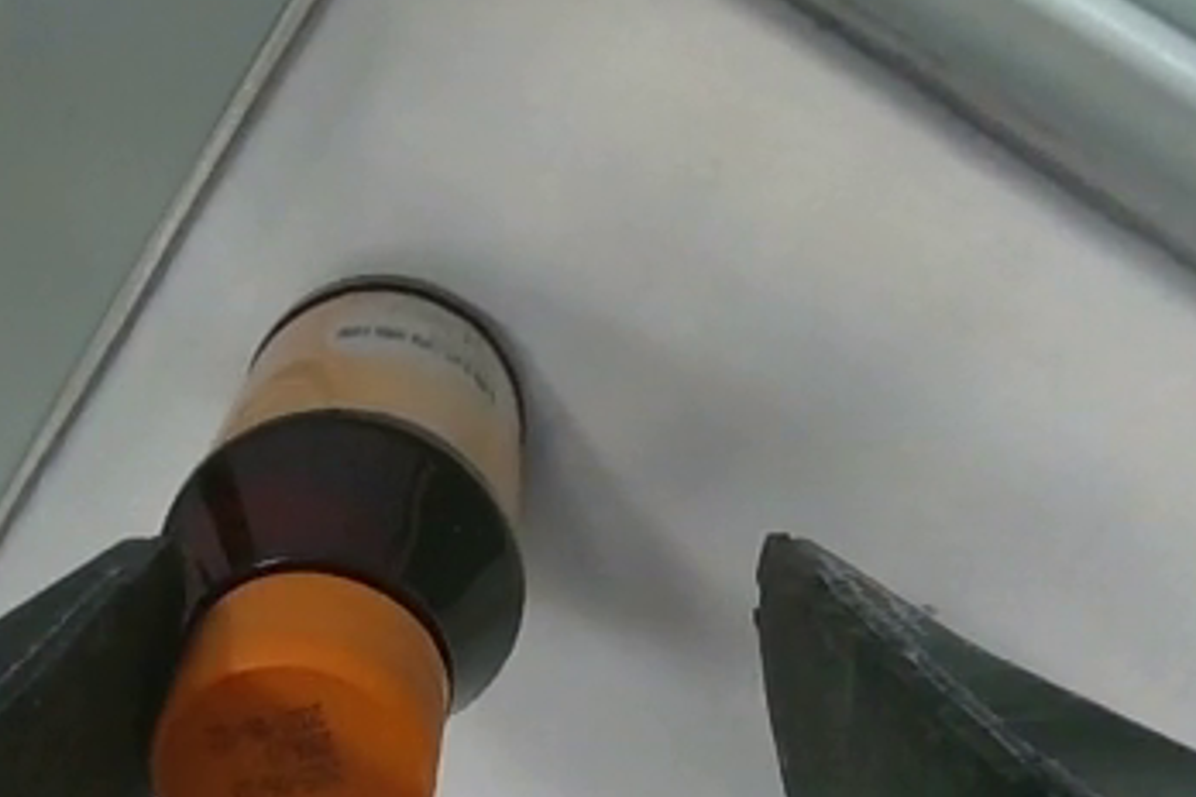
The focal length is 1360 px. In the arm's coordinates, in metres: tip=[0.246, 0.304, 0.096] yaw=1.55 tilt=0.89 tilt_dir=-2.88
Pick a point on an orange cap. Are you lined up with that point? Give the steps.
Orange cap: at (307, 702)
Spot straight below the gripper: (465, 567)
Offset right in the image ≈ -0.007 m
Offset up in the image ≈ -0.009 m
Image right, in the arm's axes = (cos(yaw), sin(yaw)) = (cos(1.55), sin(1.55)) = (0.021, 1.000)
Image up, in the arm's axes = (-sin(yaw), cos(yaw)) = (-1.000, 0.021)
Move = offset right × image right + offset up × image up = -0.007 × (0.021, 1.000) + (-0.009) × (-1.000, 0.021) = (0.009, -0.007) m
Target = tip + move = (0.246, 0.304) + (0.009, -0.007) = (0.255, 0.297) m
Length of the move = √(0.009² + (-0.007)²) = 0.011 m
Lined up (within 0.02 m)? 0.011 < 0.02, so yes
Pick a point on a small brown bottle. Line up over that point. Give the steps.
Small brown bottle: at (348, 541)
Spot straight below the gripper: (465, 567)
Offset right in the image ≈ -0.010 m
Offset up in the image ≈ 0.004 m
Image right, in the arm's axes = (cos(yaw), sin(yaw)) = (cos(1.55), sin(1.55)) = (0.021, 1.000)
Image up, in the arm's axes = (-sin(yaw), cos(yaw)) = (-1.000, 0.021)
Move = offset right × image right + offset up × image up = -0.010 × (0.021, 1.000) + 0.004 × (-1.000, 0.021) = (-0.004, -0.010) m
Target = tip + move = (0.246, 0.304) + (-0.004, -0.010) = (0.242, 0.294) m
Length of the move = √((-0.004)² + (-0.010)²) = 0.011 m
Already lined up (within 0.02 m)? 0.011 < 0.02, so yes
